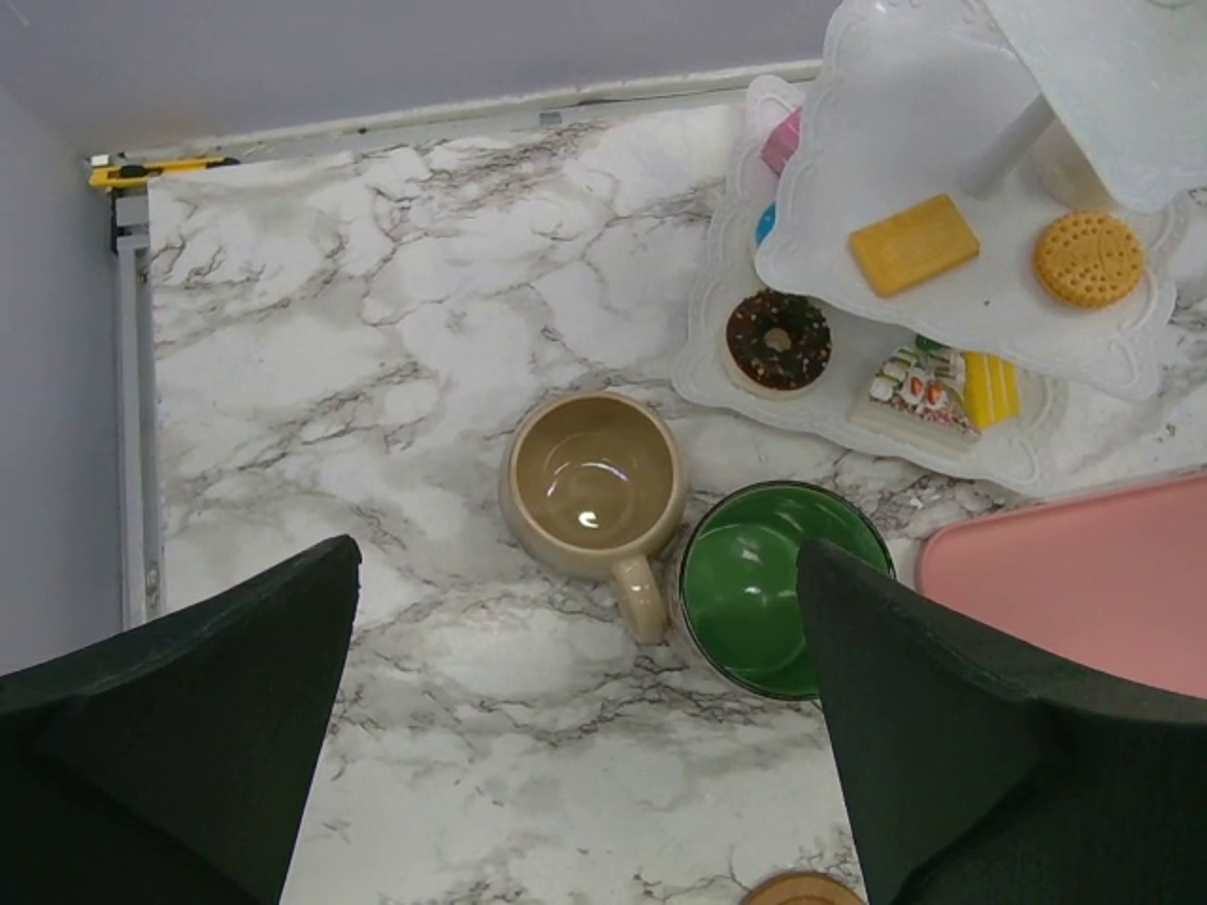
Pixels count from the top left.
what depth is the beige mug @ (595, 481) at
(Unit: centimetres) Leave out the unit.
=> 44.3
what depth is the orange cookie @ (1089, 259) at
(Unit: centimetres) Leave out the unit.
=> 35.3
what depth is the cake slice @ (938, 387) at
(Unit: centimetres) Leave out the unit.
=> 43.9
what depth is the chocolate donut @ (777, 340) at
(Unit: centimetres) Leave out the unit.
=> 46.2
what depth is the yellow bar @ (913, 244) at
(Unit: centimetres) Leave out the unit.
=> 35.4
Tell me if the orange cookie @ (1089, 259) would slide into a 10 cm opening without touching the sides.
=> yes
